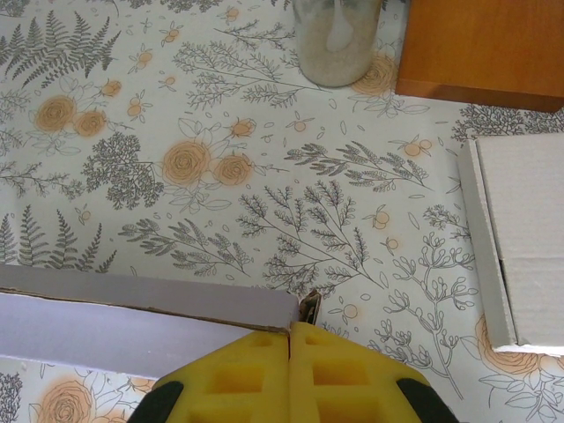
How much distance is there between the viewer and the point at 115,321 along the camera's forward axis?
0.107 metres

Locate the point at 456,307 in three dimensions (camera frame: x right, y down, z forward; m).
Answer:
(0.111, 0.062, 0.220)

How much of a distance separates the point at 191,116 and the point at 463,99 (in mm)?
223

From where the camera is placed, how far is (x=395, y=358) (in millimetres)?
215

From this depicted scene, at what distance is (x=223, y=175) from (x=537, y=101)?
242mm

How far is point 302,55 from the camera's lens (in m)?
0.271

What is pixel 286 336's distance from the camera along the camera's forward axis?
0.083 m

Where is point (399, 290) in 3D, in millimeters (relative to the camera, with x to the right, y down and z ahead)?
(77, 53, 228)

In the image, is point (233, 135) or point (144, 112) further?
point (144, 112)

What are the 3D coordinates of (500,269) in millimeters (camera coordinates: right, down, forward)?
(127, 34, 200)

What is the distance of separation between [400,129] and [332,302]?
0.472ft

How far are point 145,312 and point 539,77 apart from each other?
0.987 feet

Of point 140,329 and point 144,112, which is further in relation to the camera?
point 144,112

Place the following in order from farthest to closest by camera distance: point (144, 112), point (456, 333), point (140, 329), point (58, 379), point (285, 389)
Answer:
point (144, 112) → point (58, 379) → point (456, 333) → point (140, 329) → point (285, 389)

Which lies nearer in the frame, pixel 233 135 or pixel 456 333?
pixel 456 333

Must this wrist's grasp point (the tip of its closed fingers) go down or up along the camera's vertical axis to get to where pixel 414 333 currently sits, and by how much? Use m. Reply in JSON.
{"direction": "down", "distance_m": 0.043}

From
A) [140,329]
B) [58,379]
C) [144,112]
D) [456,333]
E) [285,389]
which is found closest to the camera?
[285,389]

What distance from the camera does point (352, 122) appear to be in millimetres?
276

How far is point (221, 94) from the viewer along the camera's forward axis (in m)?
0.302

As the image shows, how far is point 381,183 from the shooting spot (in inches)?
10.06

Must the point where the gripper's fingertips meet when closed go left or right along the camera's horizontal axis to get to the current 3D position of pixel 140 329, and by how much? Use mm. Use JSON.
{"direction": "left", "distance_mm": 46}

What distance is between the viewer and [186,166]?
0.924 ft

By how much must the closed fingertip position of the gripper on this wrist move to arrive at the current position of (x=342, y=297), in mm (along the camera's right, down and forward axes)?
(38, 22, 138)

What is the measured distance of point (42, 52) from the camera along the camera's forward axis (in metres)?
0.350

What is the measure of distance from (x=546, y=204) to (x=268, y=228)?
17.8cm

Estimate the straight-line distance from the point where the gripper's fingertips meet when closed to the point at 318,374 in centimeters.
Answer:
2.3

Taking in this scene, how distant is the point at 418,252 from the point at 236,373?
0.631 ft
